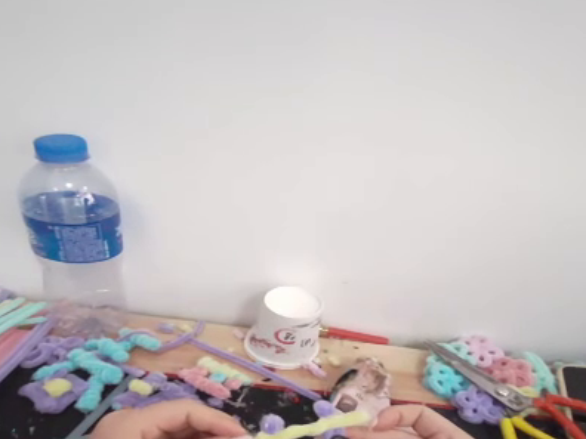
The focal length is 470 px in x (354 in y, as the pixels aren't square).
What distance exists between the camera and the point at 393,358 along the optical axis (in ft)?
1.407

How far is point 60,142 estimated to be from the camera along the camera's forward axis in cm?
30.0

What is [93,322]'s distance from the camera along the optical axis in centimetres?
42.1

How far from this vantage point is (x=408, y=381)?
0.400m

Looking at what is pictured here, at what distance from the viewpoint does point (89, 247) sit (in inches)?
12.90

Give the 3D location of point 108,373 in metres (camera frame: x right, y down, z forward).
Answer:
(-0.146, 0.163, 0.348)

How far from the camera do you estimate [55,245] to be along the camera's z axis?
1.061 ft

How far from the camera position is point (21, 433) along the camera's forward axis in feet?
0.980

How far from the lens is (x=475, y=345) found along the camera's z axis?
437mm

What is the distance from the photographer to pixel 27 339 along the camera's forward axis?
1.243 ft

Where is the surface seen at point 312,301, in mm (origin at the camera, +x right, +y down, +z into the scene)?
(16, 94, 390)

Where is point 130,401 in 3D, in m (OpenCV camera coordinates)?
(-0.125, 0.185, 0.333)
